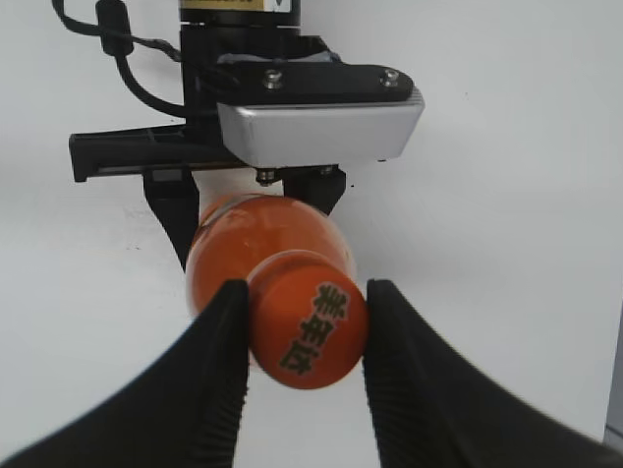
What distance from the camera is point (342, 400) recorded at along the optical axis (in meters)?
0.367

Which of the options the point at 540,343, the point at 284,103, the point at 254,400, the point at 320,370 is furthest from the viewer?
the point at 540,343

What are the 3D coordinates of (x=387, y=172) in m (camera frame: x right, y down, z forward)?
(0.057, -0.046, 0.359)

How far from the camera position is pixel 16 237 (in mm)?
308

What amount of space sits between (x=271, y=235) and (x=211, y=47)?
0.315ft

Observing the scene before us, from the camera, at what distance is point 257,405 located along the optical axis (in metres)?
0.353

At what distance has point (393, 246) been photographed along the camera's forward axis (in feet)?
1.200

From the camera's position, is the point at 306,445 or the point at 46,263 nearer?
the point at 46,263

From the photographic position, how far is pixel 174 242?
0.234 metres

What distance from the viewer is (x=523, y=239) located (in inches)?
15.31

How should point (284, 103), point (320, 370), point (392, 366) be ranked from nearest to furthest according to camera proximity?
point (392, 366), point (320, 370), point (284, 103)

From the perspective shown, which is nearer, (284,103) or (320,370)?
(320,370)

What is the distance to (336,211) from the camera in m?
0.354

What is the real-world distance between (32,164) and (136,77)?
8.5cm

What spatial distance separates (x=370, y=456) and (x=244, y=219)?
0.927ft

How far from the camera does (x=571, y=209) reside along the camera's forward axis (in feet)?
1.301

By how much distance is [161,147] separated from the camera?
22.2 centimetres

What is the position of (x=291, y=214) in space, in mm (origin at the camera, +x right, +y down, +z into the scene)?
(-7, -7, 168)

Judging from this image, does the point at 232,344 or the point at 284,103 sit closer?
the point at 232,344

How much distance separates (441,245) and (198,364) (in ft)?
1.035

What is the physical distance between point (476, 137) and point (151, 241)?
252 millimetres

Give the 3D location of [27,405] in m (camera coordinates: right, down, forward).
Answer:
(-0.184, 0.111, 0.319)

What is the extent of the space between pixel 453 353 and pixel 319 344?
1.28 inches
